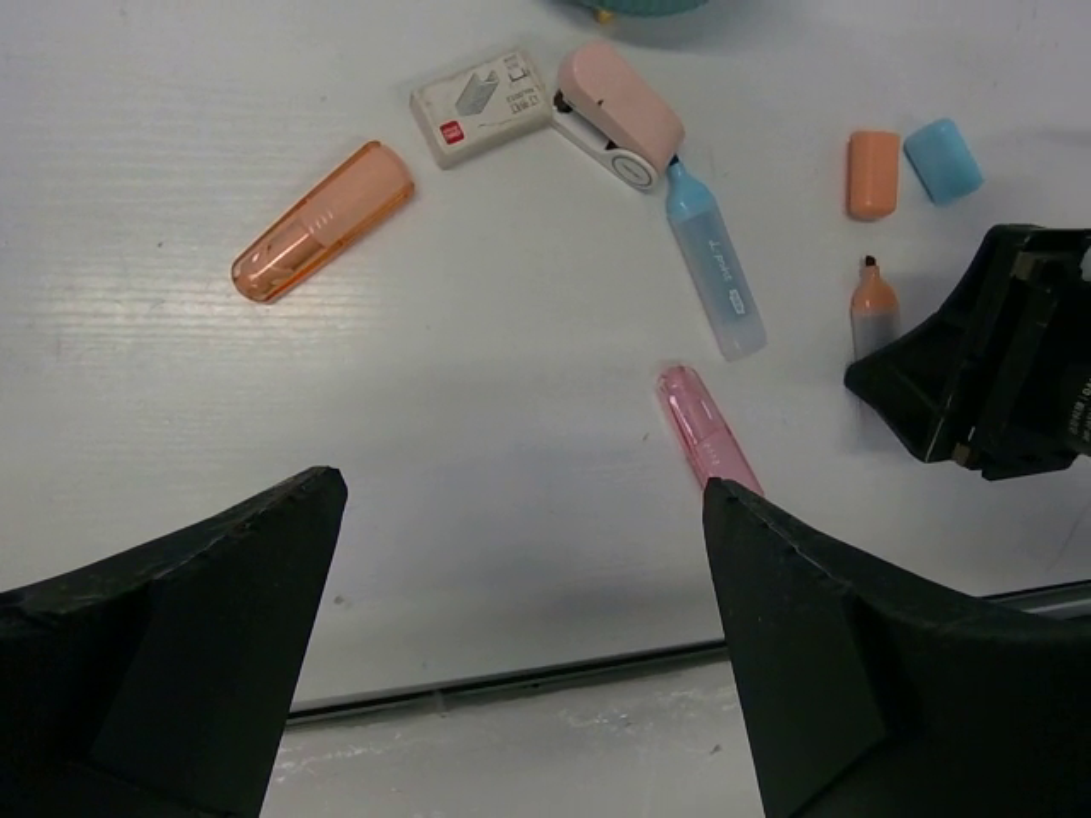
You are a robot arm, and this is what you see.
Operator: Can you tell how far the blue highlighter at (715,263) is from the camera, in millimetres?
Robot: about 317 millimetres
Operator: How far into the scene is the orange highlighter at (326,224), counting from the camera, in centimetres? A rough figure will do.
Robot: about 27 centimetres
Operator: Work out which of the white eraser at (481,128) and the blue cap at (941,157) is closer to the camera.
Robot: the white eraser
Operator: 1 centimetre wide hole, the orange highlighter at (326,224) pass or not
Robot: no
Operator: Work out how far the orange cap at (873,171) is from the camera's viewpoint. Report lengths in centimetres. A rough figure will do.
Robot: about 33 centimetres
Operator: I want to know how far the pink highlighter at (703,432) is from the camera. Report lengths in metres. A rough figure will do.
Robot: about 0.33 metres
